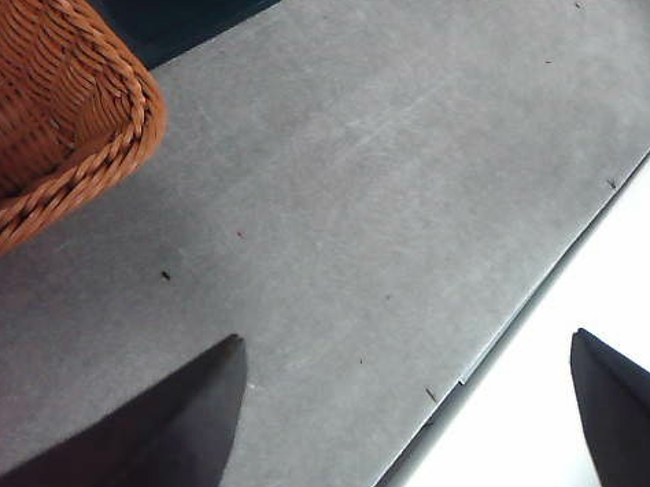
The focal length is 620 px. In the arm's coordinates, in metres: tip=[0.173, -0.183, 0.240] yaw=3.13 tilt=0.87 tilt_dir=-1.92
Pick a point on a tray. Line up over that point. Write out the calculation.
Tray: pixel (169, 0)
Spot straight below the gripper: (254, 442)
Gap right in the image ≈ -0.077 m
Gap up in the image ≈ 0.241 m
Image right, in the arm's axes = (cos(yaw), sin(yaw)) = (cos(3.13), sin(3.13)) = (-1.000, 0.012)
Image up, in the arm's axes = (-sin(yaw), cos(yaw)) = (-0.012, -1.000)
Move = gap right × image right + gap up × image up = -0.077 × (-1.000, 0.012) + 0.241 × (-0.012, -1.000) = (0.074, -0.242) m
Target = tip + move = (0.173, -0.183) + (0.074, -0.242) = (0.247, -0.425) m
Length of the move = √(0.074² + (-0.242)²) = 0.253 m
Lined up already (within 0.02 m)? 0.253 ≥ 0.02, so no
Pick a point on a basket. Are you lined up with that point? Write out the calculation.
Basket: pixel (30, 103)
Spot straight below the gripper: (254, 442)
Gap right in the image ≈ -0.128 m
Gap up in the image ≈ 0.153 m
Image right, in the arm's axes = (cos(yaw), sin(yaw)) = (cos(3.13), sin(3.13)) = (-1.000, 0.012)
Image up, in the arm's axes = (-sin(yaw), cos(yaw)) = (-0.012, -1.000)
Move = gap right × image right + gap up × image up = -0.128 × (-1.000, 0.012) + 0.153 × (-0.012, -1.000) = (0.126, -0.155) m
Target = tip + move = (0.173, -0.183) + (0.126, -0.155) = (0.299, -0.338) m
Length of the move = √(0.126² + (-0.155)²) = 0.200 m
Lined up (within 0.02 m)? 0.200 ≥ 0.02, so no
